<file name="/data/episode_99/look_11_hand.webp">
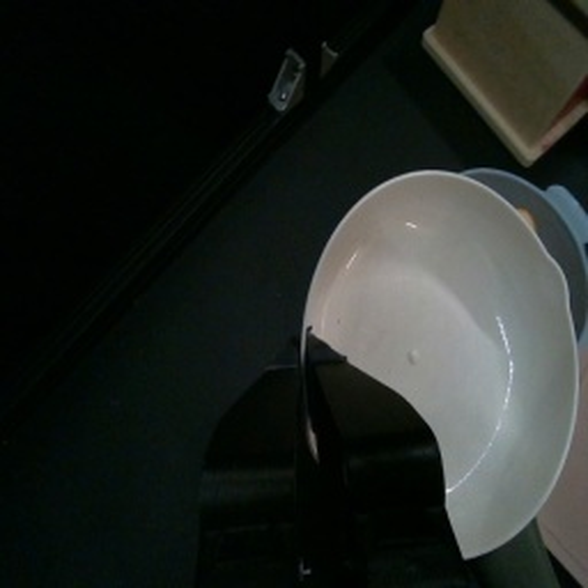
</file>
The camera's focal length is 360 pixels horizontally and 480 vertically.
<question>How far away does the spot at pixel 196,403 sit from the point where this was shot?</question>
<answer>24.6 cm</answer>
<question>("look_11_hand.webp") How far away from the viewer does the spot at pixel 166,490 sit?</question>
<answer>23.1 cm</answer>
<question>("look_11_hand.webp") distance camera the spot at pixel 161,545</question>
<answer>22.3 cm</answer>
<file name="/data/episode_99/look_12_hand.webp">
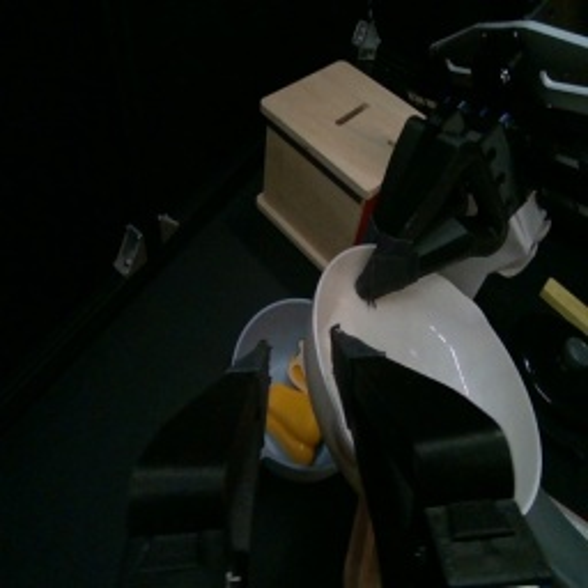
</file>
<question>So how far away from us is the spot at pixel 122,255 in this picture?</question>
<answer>33.8 cm</answer>
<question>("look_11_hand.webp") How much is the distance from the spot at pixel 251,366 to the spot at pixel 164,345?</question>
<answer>6.4 cm</answer>
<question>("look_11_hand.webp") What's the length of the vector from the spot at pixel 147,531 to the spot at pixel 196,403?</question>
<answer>6.5 cm</answer>
